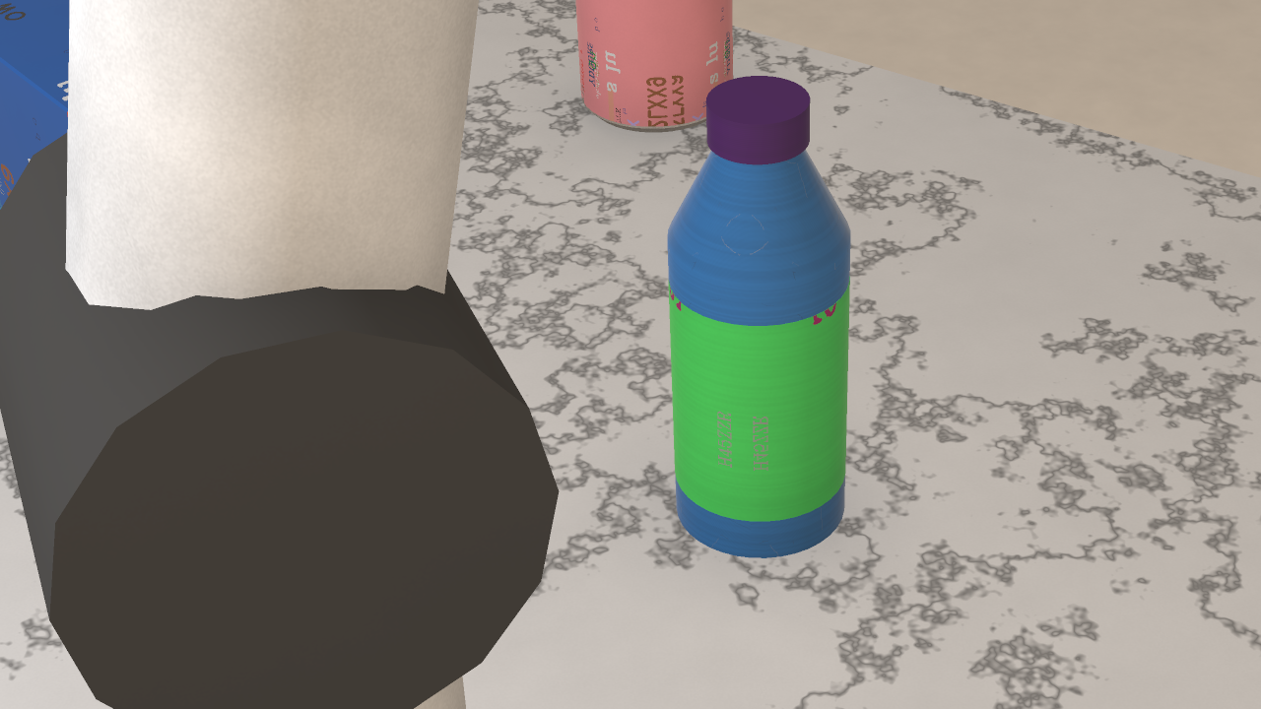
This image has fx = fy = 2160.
From where this photo was taken, how far away is the spot at 240,568?

40.2 centimeters.

How far does the spot at 307,494 lie from the point of view of this shot?

39.9 centimeters.

Estimate the distance between the camera and the bottle @ 759,331.

63.5 centimeters.

i need the depth for the spot at 379,159

38.7 centimeters.

How far away does the spot at 872,423 sit from the point where this was shot?

74.1 centimeters.

What distance is there between the bottle @ 759,331 and the spot at 307,494?

25.8 centimeters.

